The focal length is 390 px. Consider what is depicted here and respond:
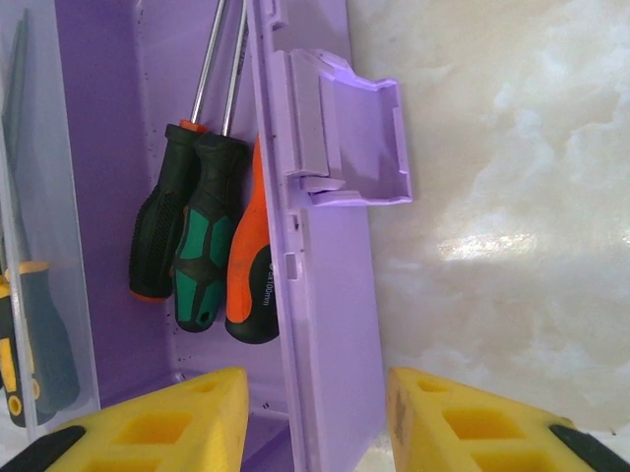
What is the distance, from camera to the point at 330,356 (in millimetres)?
112

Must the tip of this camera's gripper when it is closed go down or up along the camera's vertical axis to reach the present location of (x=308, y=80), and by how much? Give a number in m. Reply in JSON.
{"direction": "up", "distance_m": 0.078}

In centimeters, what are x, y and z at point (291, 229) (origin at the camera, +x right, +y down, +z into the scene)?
(-0.6, -0.3, 10.0)

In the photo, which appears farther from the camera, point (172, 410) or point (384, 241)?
point (384, 241)

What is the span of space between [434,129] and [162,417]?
0.133 metres

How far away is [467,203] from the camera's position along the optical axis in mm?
147

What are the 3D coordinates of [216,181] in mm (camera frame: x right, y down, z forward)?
(-45, -27, 176)

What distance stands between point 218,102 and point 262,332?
0.122 m

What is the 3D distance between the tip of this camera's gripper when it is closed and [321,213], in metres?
0.049

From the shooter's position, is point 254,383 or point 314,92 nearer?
point 314,92

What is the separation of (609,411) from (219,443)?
0.132 m

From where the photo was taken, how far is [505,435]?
0.218 ft

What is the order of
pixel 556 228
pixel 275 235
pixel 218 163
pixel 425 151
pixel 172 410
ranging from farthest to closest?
pixel 218 163, pixel 425 151, pixel 556 228, pixel 275 235, pixel 172 410

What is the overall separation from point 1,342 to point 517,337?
205 mm

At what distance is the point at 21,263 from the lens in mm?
149

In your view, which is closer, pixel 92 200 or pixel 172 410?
pixel 172 410

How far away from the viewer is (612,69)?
121 millimetres

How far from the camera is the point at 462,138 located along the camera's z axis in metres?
0.146

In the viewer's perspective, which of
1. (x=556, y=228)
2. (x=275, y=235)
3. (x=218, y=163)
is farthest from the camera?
(x=218, y=163)

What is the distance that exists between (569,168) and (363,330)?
0.294ft

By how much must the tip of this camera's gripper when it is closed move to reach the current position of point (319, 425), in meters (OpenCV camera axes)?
(0.000, 0.014, 0.009)

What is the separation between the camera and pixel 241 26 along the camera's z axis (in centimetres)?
19.0

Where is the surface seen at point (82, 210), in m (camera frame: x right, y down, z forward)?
(-0.110, -0.014, 0.182)

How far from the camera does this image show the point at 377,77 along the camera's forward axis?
6.32 inches

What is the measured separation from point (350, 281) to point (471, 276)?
50 millimetres

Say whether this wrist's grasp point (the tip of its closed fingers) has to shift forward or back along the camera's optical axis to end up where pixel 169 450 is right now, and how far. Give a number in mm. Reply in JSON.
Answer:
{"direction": "back", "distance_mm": 36}

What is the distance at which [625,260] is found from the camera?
4.85 inches
